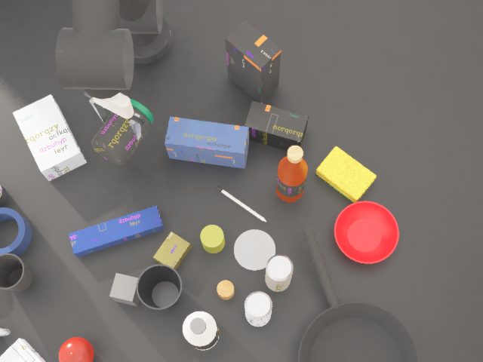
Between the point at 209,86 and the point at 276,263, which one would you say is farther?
the point at 209,86

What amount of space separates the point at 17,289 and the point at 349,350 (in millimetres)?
694

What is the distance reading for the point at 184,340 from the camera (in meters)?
1.48

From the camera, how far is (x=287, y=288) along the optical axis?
1.51 m

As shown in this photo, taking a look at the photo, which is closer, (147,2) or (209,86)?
(147,2)

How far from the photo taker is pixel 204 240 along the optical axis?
148.1cm

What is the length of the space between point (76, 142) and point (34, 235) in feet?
0.75

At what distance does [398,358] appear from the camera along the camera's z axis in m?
1.45

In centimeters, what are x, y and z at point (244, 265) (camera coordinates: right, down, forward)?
(0.7, 17.8, 151.9)

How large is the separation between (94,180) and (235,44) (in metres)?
0.43

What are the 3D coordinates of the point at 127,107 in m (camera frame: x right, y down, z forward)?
(-0.209, -0.136, 1.320)

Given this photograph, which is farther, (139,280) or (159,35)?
(159,35)

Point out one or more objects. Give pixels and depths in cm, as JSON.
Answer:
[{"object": "sponge", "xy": [345, 174], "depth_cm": 154.6}, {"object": "can", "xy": [278, 272], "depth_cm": 138.1}]

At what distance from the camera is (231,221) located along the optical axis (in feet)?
5.10

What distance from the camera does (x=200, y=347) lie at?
1.40 m

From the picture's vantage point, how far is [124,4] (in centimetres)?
143.9

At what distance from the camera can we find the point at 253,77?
1.54 metres

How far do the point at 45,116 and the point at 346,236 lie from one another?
2.312 ft
